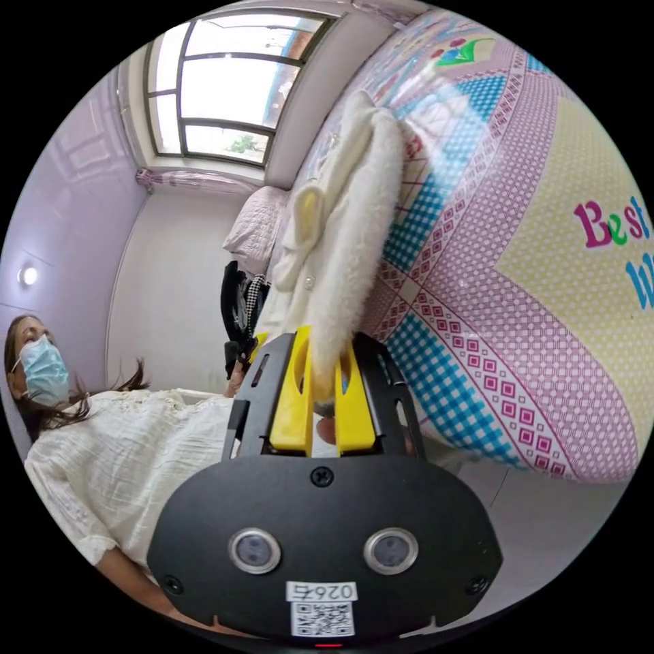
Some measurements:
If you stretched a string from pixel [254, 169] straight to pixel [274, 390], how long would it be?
around 2796 millimeters
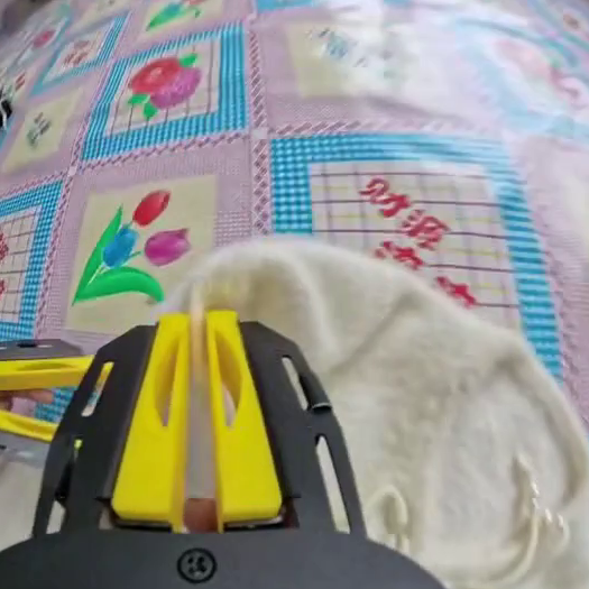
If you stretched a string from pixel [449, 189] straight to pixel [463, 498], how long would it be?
around 236 millimeters
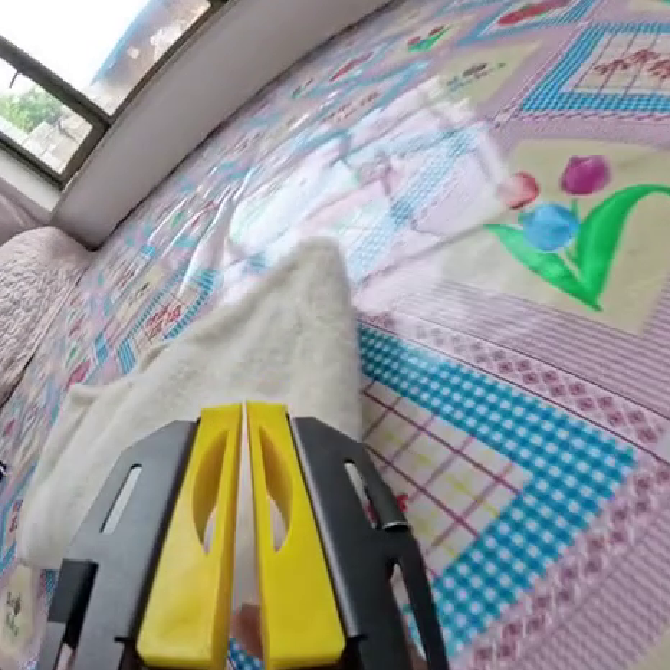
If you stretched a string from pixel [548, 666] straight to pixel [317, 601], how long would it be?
around 140 millimeters
